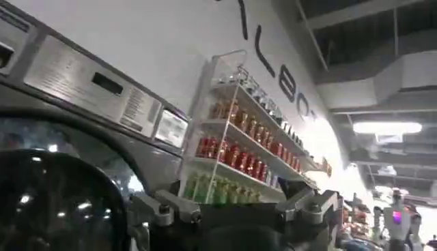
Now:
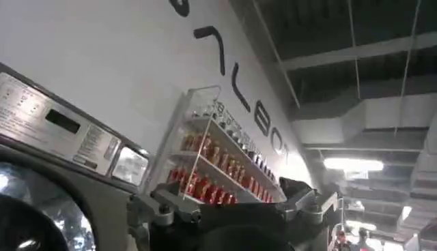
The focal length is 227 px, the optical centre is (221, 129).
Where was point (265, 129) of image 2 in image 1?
[290, 95]
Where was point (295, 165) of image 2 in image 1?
[322, 131]
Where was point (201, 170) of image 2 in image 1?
[230, 137]
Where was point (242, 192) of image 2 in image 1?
[272, 158]
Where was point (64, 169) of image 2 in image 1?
[113, 131]
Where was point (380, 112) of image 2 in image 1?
[421, 69]
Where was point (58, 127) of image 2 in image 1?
[104, 89]
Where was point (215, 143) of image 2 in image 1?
[243, 110]
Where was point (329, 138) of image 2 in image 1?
[360, 101]
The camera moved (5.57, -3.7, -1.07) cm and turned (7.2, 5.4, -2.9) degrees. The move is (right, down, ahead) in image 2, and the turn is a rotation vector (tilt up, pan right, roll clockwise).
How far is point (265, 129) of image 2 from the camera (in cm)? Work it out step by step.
In image 1: (290, 95)
Lens distortion: small
With the camera's turn undone = (290, 95) rotated by (-7.2, -5.4, 2.9) degrees = (268, 127)
Shift in x = 268 - 265 = 3 px, too small to triangulate
Depth ≈ 363.9 cm
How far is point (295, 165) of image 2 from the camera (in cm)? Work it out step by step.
In image 1: (322, 131)
Lens distortion: small
With the camera's turn undone = (322, 131) rotated by (-7.2, -5.4, 2.9) degrees = (297, 164)
Shift in x = 297 - 295 = 2 px, too small to triangulate
Depth ≈ 490.3 cm
